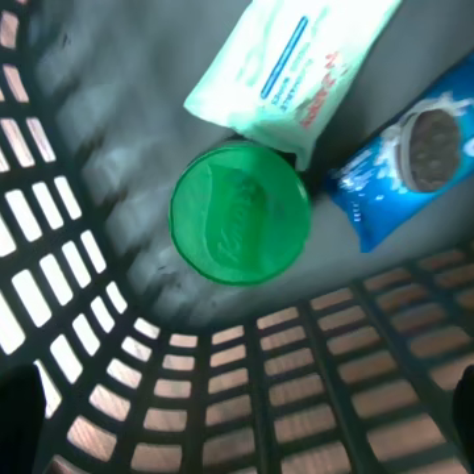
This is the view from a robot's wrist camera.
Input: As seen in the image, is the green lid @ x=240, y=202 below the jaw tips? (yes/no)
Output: no
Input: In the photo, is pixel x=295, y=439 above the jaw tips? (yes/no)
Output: no
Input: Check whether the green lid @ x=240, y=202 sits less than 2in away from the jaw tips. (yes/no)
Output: no
